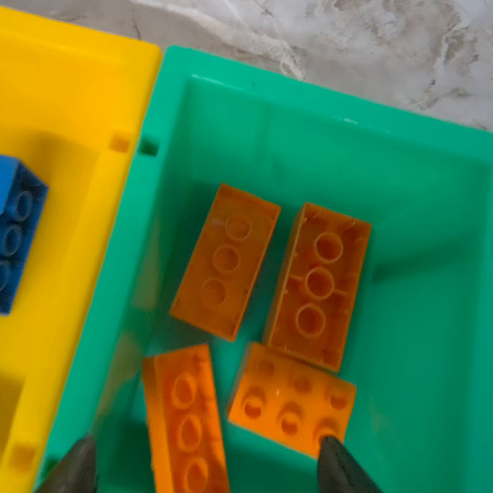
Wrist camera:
Starting a slow upward pan at the bottom of the picture, which would a viewer see before the other: the orange brick @ (x=311, y=310) or the studded orange lego @ (x=191, y=478)?
[A] the orange brick [B] the studded orange lego
Answer: B
To move the studded orange lego @ (x=191, y=478) onto the spot of the orange brick @ (x=311, y=310) by the shortest path, which way does it go in the image, right or left?
[A] right [B] left
Answer: A
Wedging a spacer between the studded orange lego @ (x=191, y=478) and the orange brick @ (x=311, y=310), should it be placed just left or right of the orange brick @ (x=311, y=310) in the image?
[A] left [B] right
Answer: A
